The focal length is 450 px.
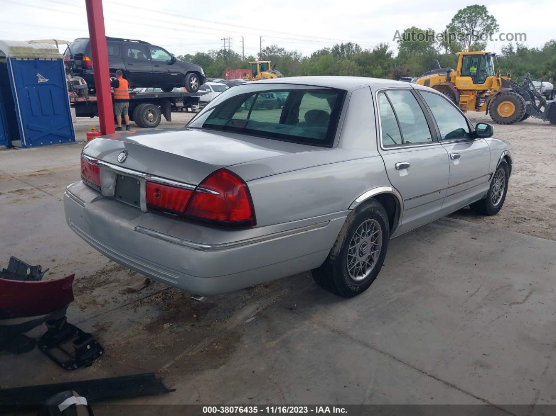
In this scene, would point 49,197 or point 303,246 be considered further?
point 49,197

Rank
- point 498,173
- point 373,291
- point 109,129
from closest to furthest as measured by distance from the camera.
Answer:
point 373,291 < point 498,173 < point 109,129

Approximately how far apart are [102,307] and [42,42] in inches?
454

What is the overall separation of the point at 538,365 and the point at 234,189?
6.64 feet

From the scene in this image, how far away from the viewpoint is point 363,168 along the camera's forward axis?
308 cm

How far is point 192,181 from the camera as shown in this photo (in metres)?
2.43

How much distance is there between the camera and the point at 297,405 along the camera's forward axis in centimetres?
229

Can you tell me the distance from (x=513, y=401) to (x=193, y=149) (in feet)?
7.30

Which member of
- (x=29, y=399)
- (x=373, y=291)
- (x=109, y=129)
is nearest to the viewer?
(x=29, y=399)

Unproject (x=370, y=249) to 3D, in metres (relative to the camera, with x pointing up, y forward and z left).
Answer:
(-0.32, 3.43, -0.70)

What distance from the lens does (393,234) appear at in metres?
3.67

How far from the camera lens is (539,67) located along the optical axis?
4756 centimetres

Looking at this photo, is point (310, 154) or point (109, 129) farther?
point (109, 129)

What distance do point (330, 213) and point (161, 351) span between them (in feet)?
4.33

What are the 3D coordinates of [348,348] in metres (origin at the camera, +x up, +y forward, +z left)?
(-0.85, 2.76, -0.43)

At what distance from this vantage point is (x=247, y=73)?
45.3 metres

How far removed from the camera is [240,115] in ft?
11.6

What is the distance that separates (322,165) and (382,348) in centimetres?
118

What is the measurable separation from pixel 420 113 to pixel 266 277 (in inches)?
86.7

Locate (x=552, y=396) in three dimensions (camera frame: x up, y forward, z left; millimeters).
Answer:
(-990, 2373, -1436)

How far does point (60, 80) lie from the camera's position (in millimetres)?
10891

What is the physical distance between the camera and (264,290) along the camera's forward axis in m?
3.51

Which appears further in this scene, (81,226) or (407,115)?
(407,115)
